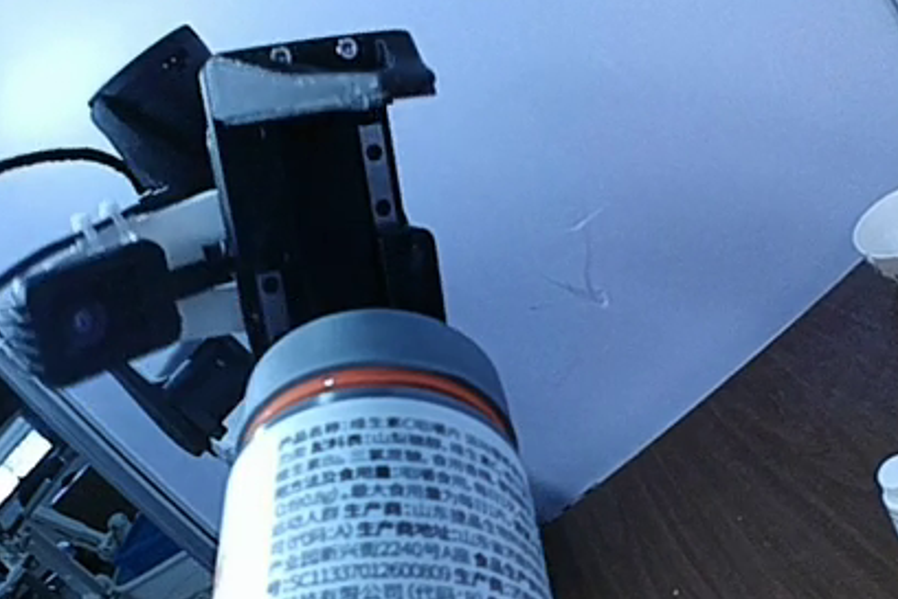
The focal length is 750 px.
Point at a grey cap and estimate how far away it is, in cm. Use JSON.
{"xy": [352, 338], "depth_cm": 12.0}
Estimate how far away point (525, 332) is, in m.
0.75
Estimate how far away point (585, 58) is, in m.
0.65
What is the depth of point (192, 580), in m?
1.03
